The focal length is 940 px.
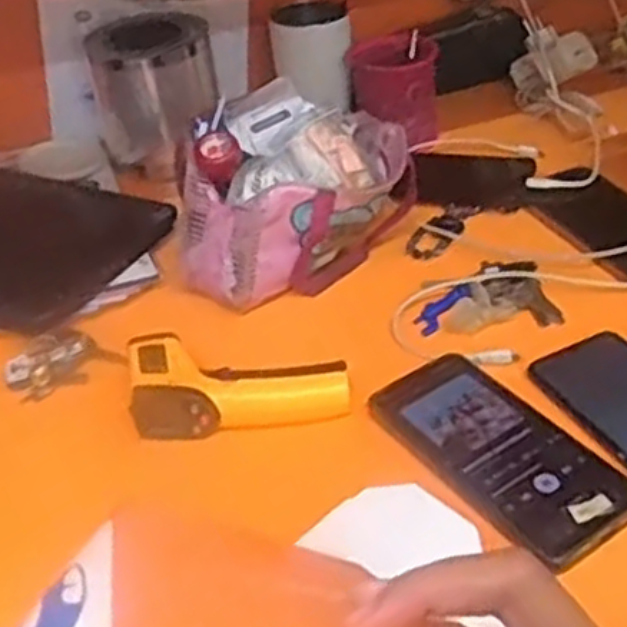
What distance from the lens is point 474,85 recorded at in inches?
39.43

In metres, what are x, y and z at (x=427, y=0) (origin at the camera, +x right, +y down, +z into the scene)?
(0.123, -0.340, 0.983)

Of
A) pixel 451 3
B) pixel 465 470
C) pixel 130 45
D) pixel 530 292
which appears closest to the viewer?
pixel 465 470

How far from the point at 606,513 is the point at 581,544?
0.022 metres

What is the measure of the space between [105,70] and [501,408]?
0.506 m

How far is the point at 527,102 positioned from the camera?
95.3 cm

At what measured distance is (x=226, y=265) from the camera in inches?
27.55

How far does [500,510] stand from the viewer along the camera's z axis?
21.09 inches

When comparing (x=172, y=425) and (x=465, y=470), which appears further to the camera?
(x=172, y=425)

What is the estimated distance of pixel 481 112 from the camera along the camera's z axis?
972mm

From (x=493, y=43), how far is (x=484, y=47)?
0.010m

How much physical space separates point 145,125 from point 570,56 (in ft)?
1.491

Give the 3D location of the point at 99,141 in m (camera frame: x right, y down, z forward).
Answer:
(-0.215, -0.175, 0.948)

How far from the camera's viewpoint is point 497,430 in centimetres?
58.2

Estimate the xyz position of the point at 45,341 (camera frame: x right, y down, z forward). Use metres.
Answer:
(-0.191, 0.018, 0.695)

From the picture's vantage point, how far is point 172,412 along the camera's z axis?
2.001ft

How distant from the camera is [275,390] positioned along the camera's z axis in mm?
614

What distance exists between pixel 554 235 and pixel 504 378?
180 millimetres

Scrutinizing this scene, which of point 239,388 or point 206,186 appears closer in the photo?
point 239,388

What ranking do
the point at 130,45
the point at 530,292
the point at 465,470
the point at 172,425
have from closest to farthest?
the point at 465,470 → the point at 172,425 → the point at 530,292 → the point at 130,45

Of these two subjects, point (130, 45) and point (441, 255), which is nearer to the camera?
point (441, 255)

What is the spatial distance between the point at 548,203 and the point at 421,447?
0.969 feet

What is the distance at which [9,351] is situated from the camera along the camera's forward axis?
2.286ft
